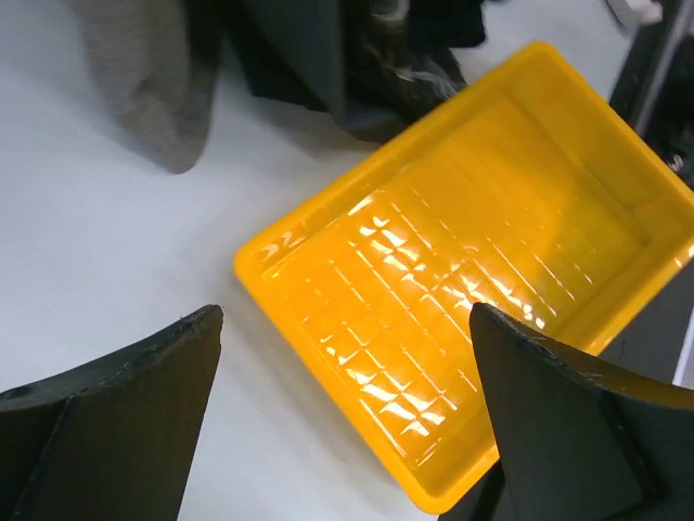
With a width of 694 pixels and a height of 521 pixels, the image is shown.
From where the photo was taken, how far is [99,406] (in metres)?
0.08

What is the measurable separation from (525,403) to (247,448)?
305 mm

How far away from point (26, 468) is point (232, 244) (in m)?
0.34

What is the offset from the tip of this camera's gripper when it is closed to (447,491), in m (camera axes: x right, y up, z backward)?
(0.073, -0.149, -0.159)

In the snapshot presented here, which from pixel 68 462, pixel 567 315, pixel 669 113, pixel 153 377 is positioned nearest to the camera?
pixel 68 462

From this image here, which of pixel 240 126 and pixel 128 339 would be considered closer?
pixel 128 339

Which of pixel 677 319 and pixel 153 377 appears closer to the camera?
pixel 153 377

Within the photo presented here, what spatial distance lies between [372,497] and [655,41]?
61.3cm

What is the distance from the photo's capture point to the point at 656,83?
497mm

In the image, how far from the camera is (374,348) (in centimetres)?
38.1

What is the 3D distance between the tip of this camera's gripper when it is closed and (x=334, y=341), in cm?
23.5

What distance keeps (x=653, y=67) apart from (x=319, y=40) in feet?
1.51

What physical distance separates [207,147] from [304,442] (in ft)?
0.94

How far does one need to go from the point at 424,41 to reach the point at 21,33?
1.323 ft

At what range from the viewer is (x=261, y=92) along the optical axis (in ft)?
1.40

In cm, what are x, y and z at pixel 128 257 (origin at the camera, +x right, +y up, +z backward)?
(-19.8, 0.5, -37.5)

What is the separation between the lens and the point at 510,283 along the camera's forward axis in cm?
41.4

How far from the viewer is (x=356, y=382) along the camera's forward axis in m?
0.37

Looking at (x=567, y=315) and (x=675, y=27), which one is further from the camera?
(x=675, y=27)

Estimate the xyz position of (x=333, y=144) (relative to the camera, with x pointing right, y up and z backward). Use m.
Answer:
(-0.017, 0.120, -0.428)

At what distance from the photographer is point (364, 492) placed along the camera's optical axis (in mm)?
356

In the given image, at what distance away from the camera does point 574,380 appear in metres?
0.08

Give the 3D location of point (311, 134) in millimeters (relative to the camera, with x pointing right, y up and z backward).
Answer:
(-39, 131, -427)

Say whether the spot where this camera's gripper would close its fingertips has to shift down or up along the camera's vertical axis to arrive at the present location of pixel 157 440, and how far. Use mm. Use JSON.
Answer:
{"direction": "down", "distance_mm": 24}

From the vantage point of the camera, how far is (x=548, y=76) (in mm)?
425

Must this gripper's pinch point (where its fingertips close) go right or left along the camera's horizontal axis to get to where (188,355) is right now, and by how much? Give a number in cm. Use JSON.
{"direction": "left", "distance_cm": 4.3}

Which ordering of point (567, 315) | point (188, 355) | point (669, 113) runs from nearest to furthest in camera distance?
point (188, 355) < point (567, 315) < point (669, 113)
